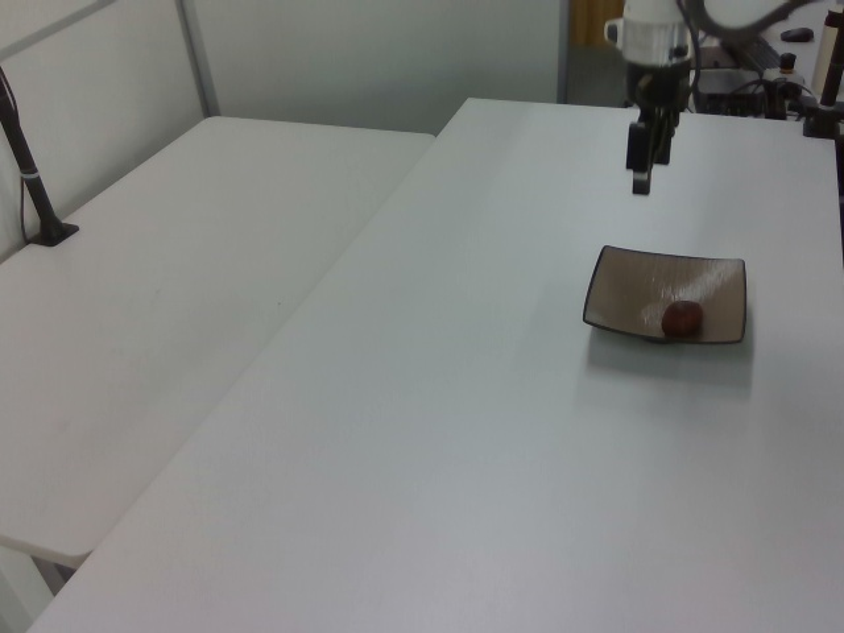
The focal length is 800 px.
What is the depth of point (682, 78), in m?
0.970
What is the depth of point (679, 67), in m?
0.967
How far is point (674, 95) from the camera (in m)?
0.977
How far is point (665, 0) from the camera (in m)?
0.907
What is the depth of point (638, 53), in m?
0.951
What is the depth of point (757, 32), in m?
0.824
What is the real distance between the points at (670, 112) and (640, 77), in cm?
8.1
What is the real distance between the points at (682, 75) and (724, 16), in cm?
15.9
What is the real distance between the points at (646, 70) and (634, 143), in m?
0.088
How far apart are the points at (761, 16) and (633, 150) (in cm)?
22.6
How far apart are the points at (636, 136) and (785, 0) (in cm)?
23.2
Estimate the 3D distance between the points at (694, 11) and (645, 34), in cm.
10.2
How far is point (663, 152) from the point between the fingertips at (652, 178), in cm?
4.7
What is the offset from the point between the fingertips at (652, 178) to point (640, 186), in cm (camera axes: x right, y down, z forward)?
-2.9, 1.8, -4.8
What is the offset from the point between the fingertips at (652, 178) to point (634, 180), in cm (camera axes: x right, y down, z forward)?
-3.6, 1.0, -5.0
